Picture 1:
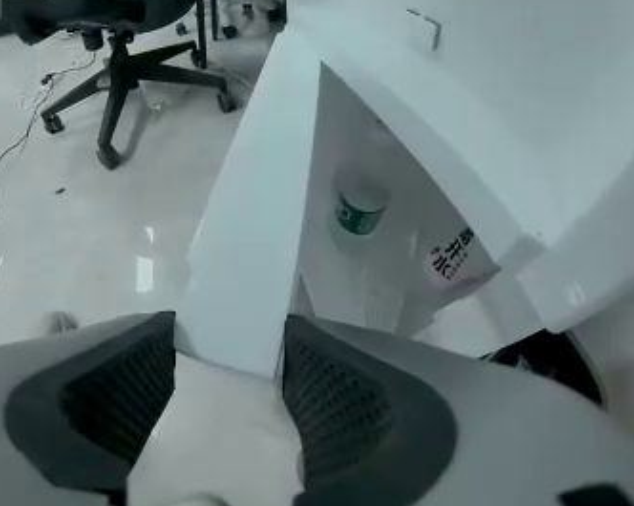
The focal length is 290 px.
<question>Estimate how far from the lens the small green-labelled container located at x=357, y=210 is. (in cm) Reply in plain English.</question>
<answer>Somewhere near 37.8cm.</answer>
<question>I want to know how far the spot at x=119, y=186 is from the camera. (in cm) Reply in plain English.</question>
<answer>It's about 58.4cm away.</answer>
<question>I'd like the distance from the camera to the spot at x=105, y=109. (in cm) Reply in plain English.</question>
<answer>53.8cm.</answer>
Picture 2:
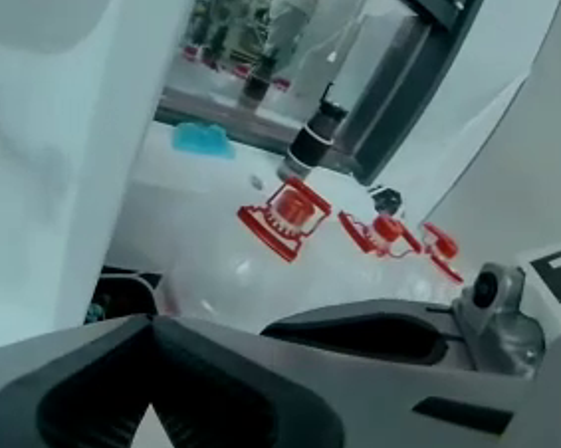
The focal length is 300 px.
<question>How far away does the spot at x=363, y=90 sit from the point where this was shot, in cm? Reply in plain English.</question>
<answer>Looks like 116.7cm.</answer>
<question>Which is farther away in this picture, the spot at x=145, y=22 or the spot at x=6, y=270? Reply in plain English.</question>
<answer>The spot at x=6, y=270 lies farther out.</answer>
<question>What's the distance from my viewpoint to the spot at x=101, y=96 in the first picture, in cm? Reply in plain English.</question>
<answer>That's 74.9cm.</answer>
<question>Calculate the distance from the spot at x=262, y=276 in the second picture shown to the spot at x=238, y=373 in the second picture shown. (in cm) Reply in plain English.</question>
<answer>About 43.9cm apart.</answer>
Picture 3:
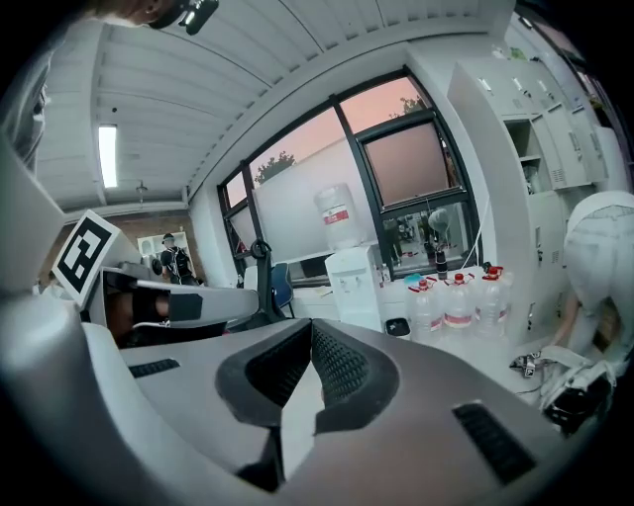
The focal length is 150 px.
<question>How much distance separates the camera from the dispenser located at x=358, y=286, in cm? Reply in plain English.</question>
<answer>Its depth is about 97.4cm.</answer>
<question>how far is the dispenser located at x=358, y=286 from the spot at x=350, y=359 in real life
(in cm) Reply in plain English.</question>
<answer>Close to 96.4cm.</answer>
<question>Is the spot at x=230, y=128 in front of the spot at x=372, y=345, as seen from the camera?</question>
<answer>no</answer>
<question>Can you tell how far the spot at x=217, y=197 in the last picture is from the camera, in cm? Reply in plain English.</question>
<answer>The camera is 266.4cm from the spot at x=217, y=197 in the last picture.</answer>
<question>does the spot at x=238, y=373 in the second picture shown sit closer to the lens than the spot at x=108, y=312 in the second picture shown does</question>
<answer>yes</answer>
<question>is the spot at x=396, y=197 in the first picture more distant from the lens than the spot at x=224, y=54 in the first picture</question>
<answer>no</answer>
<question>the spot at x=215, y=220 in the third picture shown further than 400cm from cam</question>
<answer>no</answer>
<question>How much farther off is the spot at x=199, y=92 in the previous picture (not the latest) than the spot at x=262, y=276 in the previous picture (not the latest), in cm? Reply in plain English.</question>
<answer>The spot at x=199, y=92 in the previous picture (not the latest) is farther by 35.6cm.</answer>
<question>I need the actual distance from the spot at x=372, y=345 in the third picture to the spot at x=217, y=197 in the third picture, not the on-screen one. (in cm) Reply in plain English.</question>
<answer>roughly 347.0cm</answer>
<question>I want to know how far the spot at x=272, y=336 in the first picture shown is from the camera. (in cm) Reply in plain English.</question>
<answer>Maybe 10.4cm.</answer>
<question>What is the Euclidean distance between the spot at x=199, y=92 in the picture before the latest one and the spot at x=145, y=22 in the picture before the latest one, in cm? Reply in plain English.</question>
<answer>Straight line: 87.6cm.</answer>
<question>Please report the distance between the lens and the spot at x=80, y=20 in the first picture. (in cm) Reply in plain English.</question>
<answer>Somewhere near 31.8cm.</answer>
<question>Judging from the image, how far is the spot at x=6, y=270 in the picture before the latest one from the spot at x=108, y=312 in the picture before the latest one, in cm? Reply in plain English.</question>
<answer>About 42.1cm.</answer>
